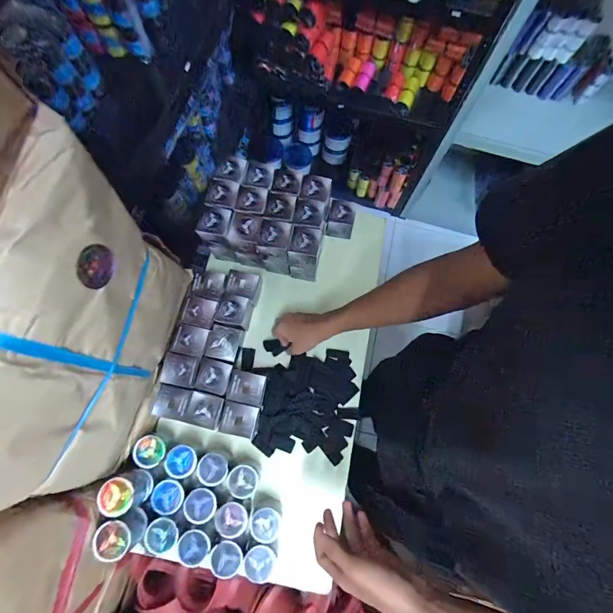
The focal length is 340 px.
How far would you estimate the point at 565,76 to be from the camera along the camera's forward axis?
111.6 cm

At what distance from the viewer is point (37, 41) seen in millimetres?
571

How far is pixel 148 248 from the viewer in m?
0.503

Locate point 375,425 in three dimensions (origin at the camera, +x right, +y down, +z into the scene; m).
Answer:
(0.128, 0.221, 0.625)

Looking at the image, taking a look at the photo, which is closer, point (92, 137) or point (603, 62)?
point (92, 137)

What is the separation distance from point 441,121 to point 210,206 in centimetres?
101.3

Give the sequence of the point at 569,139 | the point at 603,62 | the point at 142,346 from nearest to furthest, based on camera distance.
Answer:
the point at 142,346
the point at 603,62
the point at 569,139

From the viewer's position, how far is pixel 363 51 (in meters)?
1.112

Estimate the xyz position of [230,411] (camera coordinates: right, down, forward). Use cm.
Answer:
(-14.3, 19.8, 63.7)

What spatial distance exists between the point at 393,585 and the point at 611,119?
1702 millimetres

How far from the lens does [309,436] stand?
26.91 inches

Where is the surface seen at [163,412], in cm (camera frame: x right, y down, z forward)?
(-26.8, 19.8, 63.1)

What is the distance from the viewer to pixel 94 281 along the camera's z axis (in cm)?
37.3

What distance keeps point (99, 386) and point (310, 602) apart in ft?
2.076

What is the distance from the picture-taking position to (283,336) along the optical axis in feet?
2.171

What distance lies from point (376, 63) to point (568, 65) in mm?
612

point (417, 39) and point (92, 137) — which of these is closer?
point (92, 137)

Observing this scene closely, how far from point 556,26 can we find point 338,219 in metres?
0.925

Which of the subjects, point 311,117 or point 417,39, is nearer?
point 417,39

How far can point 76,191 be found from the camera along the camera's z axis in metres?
0.341

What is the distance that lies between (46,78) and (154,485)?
75.1 centimetres

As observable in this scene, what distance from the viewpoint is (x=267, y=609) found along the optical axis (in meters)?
0.676

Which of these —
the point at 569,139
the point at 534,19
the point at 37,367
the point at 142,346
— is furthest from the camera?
the point at 569,139
